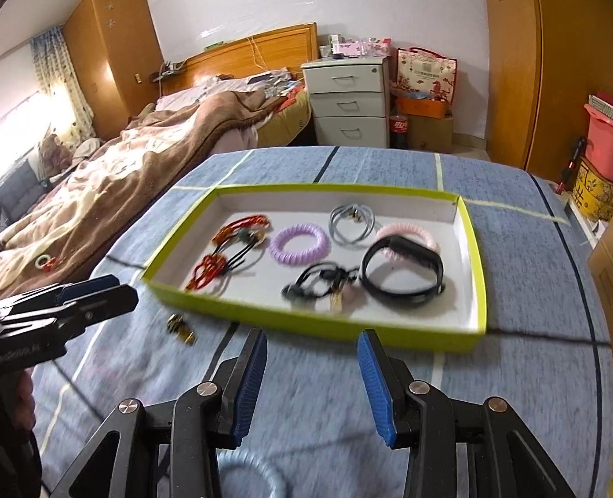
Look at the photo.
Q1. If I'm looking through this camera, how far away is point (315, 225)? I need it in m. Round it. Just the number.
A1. 0.26

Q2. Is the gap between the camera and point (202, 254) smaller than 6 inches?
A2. no

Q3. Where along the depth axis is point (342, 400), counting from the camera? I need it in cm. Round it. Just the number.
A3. 15

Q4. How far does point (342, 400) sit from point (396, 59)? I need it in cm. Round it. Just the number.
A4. 165

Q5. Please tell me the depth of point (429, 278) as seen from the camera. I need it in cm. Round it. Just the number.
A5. 20

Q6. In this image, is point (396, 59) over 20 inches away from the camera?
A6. yes

